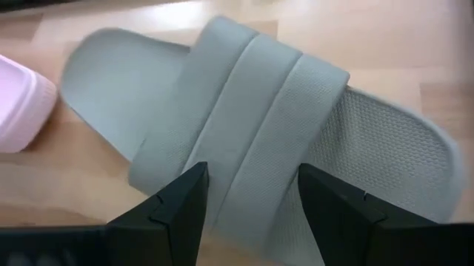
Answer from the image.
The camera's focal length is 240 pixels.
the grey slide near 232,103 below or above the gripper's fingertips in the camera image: above
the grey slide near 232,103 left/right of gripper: left
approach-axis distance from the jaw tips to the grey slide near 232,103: 0.011 m
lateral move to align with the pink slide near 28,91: left by 0.180 m
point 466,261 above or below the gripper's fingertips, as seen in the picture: below
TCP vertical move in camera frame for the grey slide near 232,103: up
